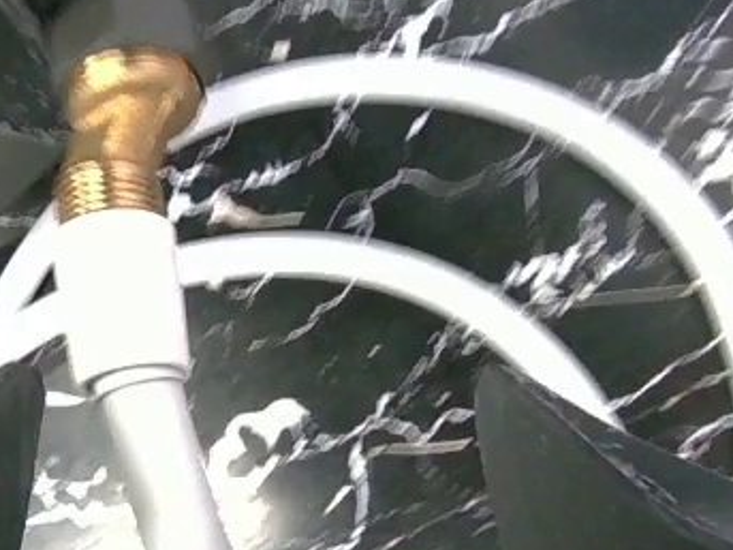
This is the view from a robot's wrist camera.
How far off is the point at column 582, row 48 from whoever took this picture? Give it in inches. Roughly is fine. 13 inches.
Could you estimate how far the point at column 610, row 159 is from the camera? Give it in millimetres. 308 millimetres.
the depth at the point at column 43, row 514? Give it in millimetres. 294 millimetres.
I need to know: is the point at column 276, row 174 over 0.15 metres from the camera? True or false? True.
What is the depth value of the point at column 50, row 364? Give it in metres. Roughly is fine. 0.30 metres.
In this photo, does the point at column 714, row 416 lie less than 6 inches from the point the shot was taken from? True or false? False.
